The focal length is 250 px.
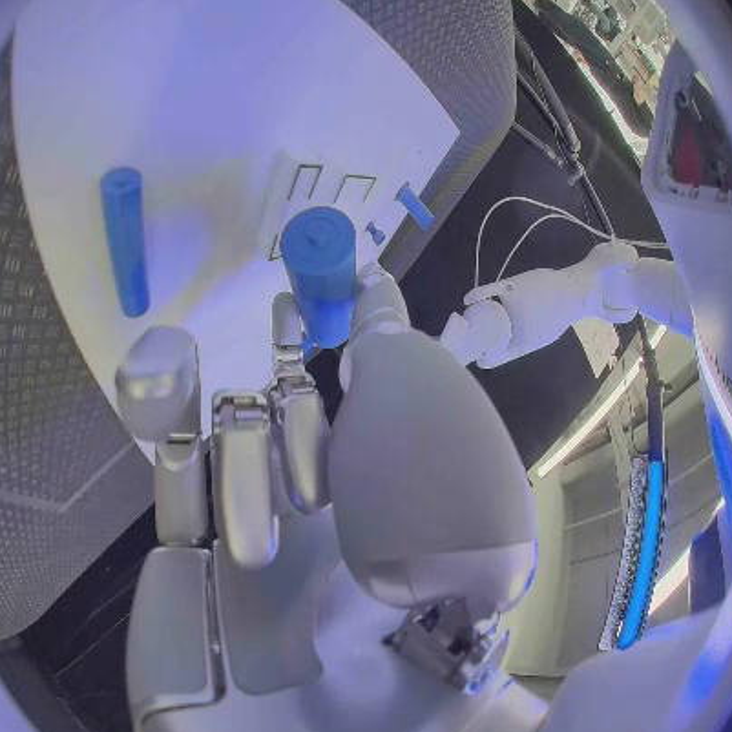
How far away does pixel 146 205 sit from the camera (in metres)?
0.06

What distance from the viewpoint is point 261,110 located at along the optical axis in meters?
0.08

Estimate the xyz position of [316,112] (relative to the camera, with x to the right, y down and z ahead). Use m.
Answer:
(-0.022, -0.103, 0.097)

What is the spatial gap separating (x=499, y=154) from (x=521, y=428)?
94.0 centimetres

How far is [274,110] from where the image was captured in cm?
8.0

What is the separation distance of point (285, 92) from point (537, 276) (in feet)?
1.42

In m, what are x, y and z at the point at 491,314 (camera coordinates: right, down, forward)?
(0.195, -0.062, 0.352)

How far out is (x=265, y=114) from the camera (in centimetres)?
7.8

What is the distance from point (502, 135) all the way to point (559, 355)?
0.85 metres

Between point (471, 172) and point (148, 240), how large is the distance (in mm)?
619

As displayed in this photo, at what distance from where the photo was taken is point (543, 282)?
35.1 centimetres

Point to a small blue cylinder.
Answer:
(325, 276)

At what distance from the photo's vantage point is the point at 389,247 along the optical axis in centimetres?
40.5

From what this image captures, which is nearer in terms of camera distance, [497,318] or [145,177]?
[145,177]

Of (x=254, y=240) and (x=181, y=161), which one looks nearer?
(x=181, y=161)

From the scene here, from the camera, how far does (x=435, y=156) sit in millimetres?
250

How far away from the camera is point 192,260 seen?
101 millimetres

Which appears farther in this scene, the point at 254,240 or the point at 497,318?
the point at 497,318
